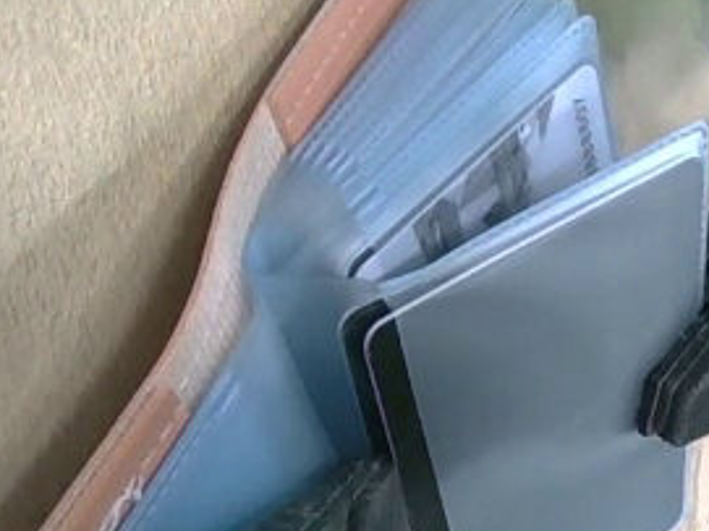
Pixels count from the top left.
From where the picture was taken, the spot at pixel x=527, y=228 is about 5.6 inches away.
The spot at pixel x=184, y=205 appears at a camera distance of 5.9 inches.
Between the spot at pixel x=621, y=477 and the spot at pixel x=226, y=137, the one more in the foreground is the spot at pixel x=226, y=137.
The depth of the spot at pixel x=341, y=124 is 6.0 inches.
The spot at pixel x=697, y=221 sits 6.3 inches from the camera.
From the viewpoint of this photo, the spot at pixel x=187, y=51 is 5.9 inches away.
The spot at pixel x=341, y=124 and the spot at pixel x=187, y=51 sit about 0.8 inches from each other.
